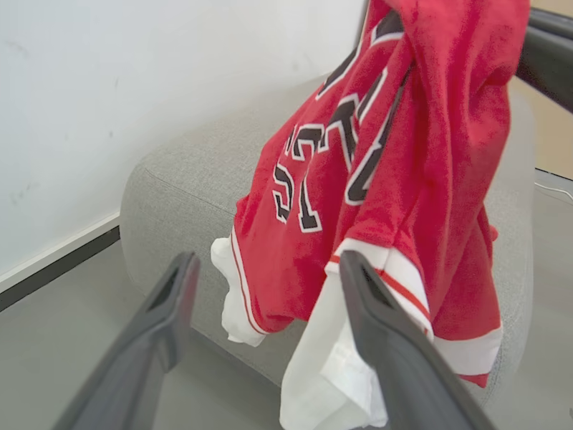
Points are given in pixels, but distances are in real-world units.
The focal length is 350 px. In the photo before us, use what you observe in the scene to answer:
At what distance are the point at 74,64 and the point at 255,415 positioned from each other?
2.226ft

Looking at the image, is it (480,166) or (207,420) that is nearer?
(480,166)

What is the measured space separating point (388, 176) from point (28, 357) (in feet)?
2.296

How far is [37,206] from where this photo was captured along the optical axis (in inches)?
24.20

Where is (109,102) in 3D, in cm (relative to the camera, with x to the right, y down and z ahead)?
(-35.2, -22.4, 67.8)

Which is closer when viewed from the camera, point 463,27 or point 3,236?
point 463,27

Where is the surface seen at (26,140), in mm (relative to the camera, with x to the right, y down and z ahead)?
(-440, -128, 558)

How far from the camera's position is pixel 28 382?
0.527m

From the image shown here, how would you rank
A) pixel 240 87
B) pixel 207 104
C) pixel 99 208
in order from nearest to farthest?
pixel 99 208 < pixel 207 104 < pixel 240 87

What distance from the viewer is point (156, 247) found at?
464 millimetres

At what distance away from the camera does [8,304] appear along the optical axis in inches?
24.23

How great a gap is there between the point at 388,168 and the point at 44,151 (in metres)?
0.657

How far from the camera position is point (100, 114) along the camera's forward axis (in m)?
0.668

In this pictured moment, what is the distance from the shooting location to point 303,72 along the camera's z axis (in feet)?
4.553

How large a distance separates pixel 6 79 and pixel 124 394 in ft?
2.095

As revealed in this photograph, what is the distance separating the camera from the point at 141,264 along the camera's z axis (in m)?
0.491

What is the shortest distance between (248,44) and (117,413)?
3.546ft

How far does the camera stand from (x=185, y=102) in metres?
0.869

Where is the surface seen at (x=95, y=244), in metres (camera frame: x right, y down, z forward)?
(-0.437, 0.066, 0.765)

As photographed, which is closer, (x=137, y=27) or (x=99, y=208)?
(x=137, y=27)

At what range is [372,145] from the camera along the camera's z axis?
0.494 ft

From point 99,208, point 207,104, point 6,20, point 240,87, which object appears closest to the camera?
point 6,20

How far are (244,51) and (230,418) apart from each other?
92.1 centimetres
